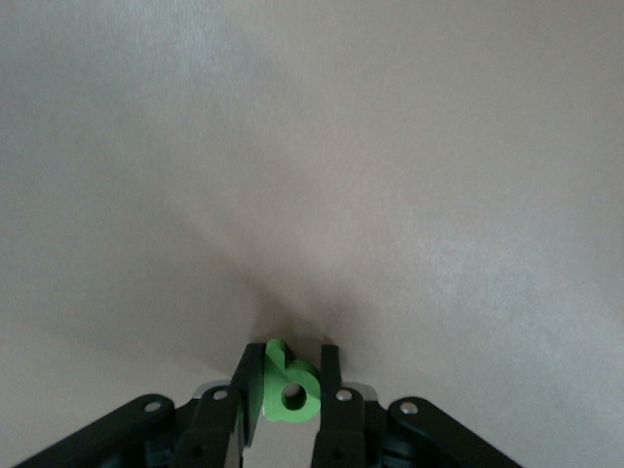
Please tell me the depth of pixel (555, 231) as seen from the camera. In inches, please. Approx. 5.9 in
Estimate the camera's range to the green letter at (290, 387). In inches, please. Approx. 6.0 in
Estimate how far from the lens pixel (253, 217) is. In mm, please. Approx. 147 mm
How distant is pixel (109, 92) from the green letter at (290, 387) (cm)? Approx. 13.4 cm
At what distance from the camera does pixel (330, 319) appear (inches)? Approx. 6.0 in
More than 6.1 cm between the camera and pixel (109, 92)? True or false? True
